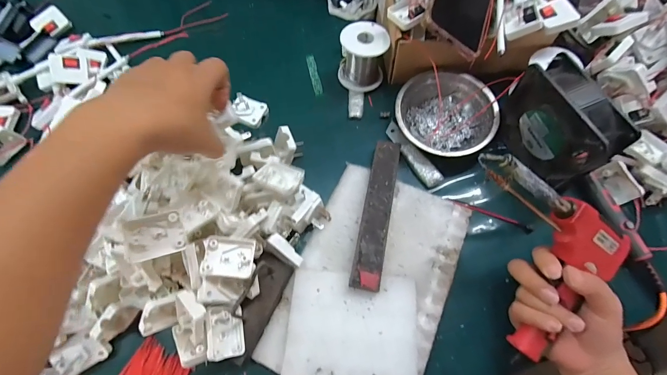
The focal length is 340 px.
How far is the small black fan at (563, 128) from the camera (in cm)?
38.0
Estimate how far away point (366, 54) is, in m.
0.437
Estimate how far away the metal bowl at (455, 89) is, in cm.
44.7
